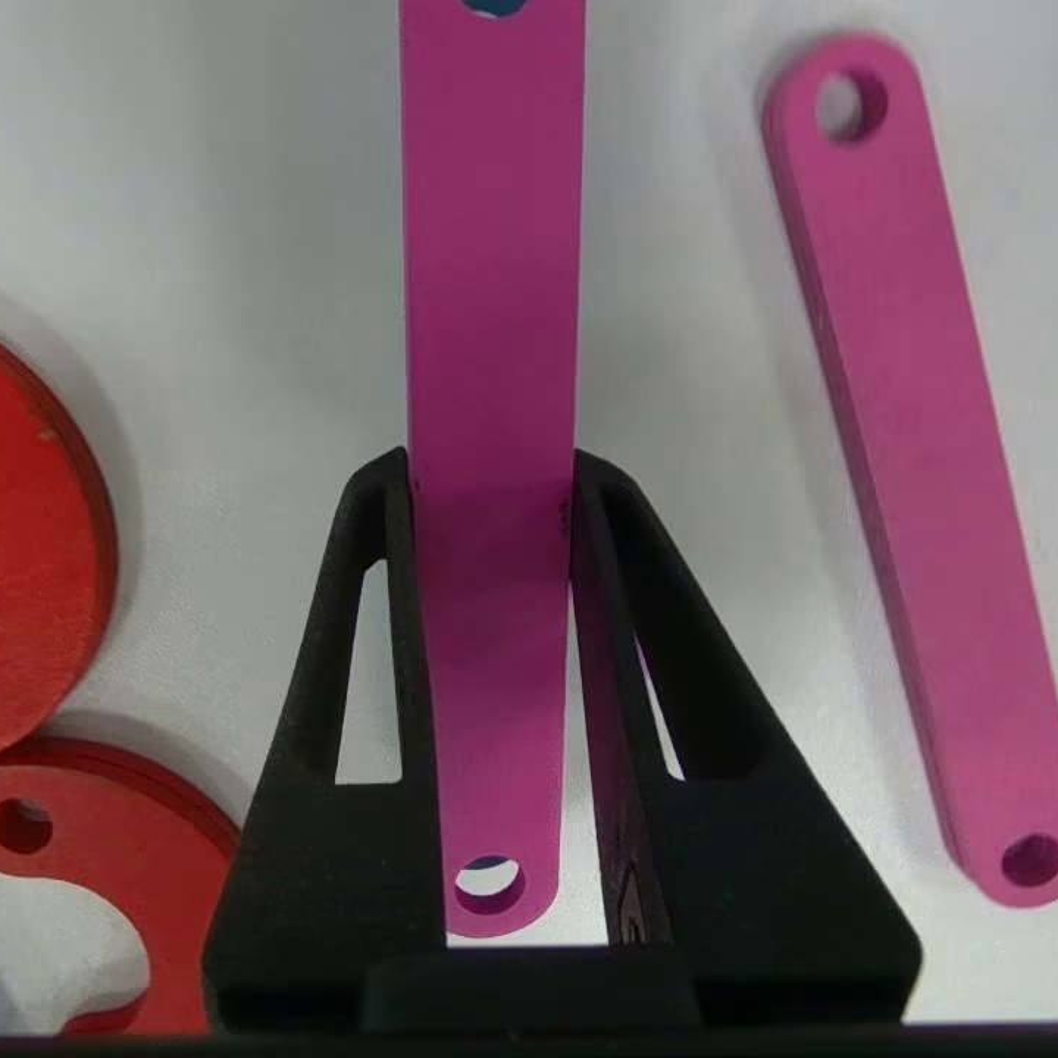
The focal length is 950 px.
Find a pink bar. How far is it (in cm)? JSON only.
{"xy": [491, 440], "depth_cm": 11.3}
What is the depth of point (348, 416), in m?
0.13
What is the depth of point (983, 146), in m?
0.12
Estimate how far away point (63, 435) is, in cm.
13.1
